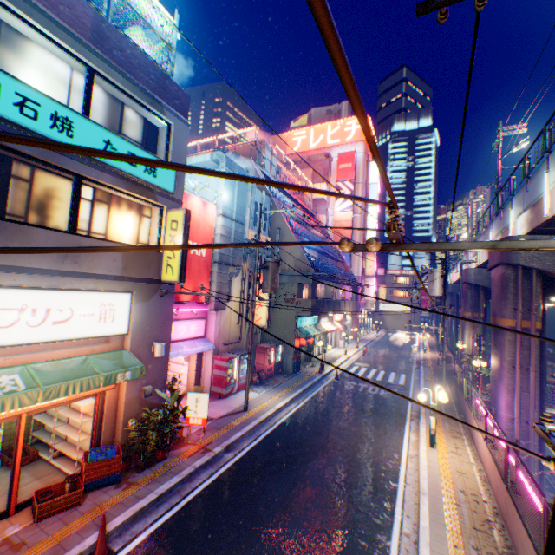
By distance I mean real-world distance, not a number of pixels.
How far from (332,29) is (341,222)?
41.3 meters

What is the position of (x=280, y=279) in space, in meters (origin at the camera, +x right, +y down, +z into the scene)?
(0.23, 0.16, 20.94)

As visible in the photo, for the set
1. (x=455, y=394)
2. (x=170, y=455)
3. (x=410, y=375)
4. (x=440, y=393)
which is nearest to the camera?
(x=170, y=455)

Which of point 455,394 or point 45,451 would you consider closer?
point 45,451

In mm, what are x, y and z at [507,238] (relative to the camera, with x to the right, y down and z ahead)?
(11583, -1985, 13961)

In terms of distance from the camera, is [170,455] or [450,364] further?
[450,364]

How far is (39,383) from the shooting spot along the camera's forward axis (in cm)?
612

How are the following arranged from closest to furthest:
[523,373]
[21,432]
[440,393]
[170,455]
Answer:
1. [21,432]
2. [170,455]
3. [440,393]
4. [523,373]

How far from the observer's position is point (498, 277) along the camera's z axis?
15.0m

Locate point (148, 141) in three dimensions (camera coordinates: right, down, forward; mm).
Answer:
(-4525, -4768, 9750)

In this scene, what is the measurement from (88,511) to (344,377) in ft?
55.2

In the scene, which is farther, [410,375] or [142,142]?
[410,375]

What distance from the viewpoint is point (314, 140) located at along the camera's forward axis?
1741 inches

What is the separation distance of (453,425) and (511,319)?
6.00 meters

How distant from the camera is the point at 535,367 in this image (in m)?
13.5

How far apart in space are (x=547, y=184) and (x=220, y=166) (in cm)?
1448

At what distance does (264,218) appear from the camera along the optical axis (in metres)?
19.4

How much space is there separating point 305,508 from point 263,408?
6155mm

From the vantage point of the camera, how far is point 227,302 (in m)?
15.9

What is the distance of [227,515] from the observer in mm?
7176

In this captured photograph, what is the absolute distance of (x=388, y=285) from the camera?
61.2 m

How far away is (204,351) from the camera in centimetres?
1517

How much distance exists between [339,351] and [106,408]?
24.4 m
